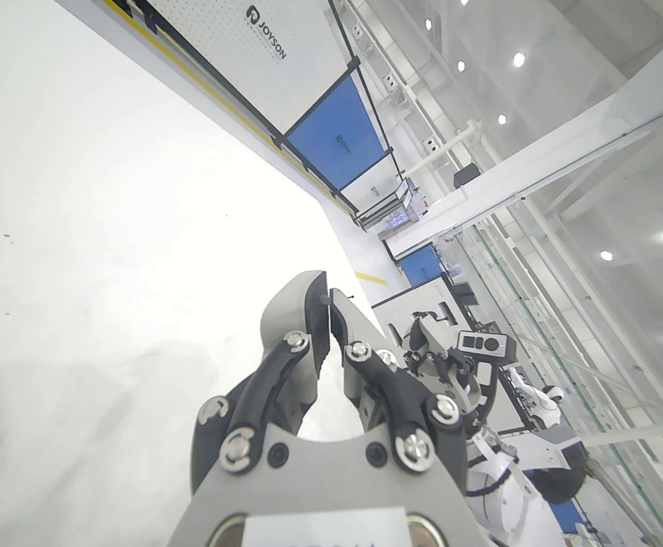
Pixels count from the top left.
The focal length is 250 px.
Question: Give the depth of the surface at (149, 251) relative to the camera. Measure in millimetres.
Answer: 201 mm

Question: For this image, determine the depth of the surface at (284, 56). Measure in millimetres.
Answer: 1592 mm

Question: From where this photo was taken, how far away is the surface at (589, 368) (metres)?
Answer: 3.41 m

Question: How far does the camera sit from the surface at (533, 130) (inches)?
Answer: 125 in

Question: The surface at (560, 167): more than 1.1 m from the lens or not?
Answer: Yes

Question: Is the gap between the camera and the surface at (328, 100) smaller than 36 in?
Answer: No

